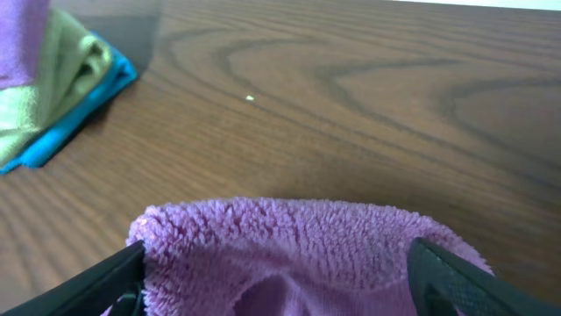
Compute the up-down displacement of the purple cloth at pixel (24, 39) from the gripper's pointing axis in the gripper's frame. Report lengths in meters. Positive means down.
-0.062
Looking down from my wrist, is the purple cloth at pixel (24, 39) off to my left? True or false?
True.
Would the hand remain short of the purple cloth at pixel (24, 39) following a 0.3 metres forward move along its axis? True or false?
False.
